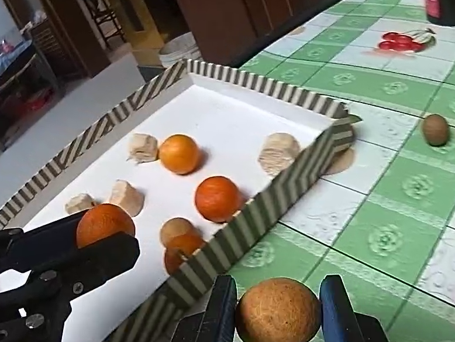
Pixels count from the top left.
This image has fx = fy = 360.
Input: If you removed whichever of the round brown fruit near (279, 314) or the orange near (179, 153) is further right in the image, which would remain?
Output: the orange
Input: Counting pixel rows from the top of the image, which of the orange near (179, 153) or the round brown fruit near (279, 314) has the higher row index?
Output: the round brown fruit
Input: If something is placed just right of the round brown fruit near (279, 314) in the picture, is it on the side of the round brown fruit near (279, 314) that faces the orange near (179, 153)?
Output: no
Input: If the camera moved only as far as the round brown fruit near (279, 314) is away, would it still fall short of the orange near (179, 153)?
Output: yes
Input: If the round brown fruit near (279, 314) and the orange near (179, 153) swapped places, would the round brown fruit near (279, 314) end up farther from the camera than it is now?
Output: yes
